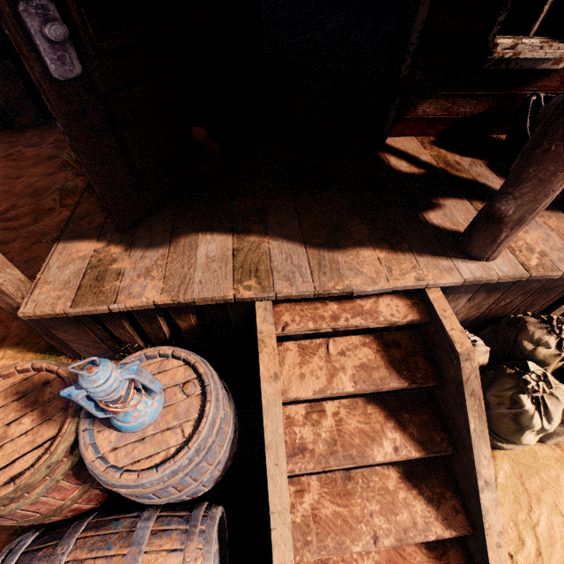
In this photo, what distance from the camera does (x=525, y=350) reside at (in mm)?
2131

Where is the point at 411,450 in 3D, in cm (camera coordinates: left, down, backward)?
(-79, 102, -170)

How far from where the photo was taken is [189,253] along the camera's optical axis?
1.94 metres

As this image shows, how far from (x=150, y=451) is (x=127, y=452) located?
98 millimetres

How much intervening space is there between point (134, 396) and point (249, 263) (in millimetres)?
1005

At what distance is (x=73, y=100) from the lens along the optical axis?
4.75 ft

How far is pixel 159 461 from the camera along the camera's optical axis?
3.98 feet

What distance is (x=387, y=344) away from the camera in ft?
6.34

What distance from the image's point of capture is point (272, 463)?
1.47 metres

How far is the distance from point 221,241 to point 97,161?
0.86m

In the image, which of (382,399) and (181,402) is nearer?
(181,402)

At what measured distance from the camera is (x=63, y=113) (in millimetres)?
1434

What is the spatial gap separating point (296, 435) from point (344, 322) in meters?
0.76

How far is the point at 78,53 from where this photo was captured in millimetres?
1391

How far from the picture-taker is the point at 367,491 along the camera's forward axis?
171 centimetres

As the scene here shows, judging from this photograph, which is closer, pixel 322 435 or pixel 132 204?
pixel 322 435

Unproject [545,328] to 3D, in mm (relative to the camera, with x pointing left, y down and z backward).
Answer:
(-1986, 349, -2129)

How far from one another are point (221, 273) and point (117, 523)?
140 centimetres

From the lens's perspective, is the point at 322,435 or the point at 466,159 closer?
the point at 322,435

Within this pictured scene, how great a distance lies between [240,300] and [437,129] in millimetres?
2946

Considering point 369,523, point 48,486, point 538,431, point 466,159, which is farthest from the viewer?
point 466,159

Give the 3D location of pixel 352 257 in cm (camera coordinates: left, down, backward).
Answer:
(-49, -17, -196)

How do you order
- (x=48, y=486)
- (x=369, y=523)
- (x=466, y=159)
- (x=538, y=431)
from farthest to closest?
1. (x=466, y=159)
2. (x=538, y=431)
3. (x=369, y=523)
4. (x=48, y=486)
